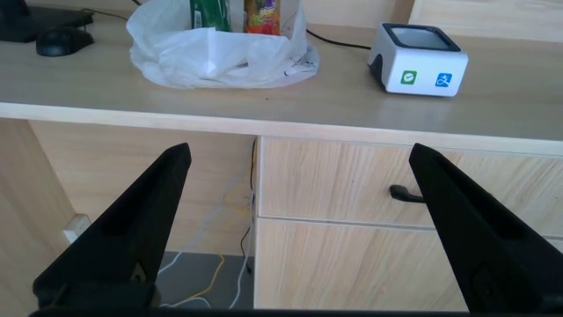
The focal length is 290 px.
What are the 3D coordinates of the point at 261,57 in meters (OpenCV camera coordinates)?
(-0.019, -0.107, 0.287)

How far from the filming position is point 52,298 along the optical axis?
6.2 centimetres

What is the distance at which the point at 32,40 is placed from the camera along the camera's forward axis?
462 mm

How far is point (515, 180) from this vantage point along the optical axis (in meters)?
0.346

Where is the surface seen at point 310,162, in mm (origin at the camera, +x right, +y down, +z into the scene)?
(35, -1, 337)

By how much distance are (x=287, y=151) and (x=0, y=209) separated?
37.21 inches

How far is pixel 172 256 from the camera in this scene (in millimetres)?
1153

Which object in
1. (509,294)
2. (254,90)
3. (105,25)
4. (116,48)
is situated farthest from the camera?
(105,25)

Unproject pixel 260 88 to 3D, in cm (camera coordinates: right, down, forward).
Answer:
(-2.5, -9.4, 35.8)

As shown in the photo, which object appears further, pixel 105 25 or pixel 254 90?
pixel 105 25

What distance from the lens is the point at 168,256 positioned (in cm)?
115.9

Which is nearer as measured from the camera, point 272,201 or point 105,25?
point 272,201

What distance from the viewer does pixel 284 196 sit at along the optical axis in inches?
14.76

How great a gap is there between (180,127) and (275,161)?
0.113 meters

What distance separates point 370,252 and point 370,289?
10.8 cm

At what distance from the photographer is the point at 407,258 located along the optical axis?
44.3 centimetres

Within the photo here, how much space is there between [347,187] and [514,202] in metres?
0.221

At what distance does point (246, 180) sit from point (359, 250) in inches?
21.94

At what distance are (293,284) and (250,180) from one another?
1.576 ft

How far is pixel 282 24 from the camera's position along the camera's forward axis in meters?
0.443

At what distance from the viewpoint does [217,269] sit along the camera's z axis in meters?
1.120

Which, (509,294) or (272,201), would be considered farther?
(272,201)

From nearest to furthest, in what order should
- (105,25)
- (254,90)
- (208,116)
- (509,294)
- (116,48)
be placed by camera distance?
(509,294)
(208,116)
(254,90)
(116,48)
(105,25)
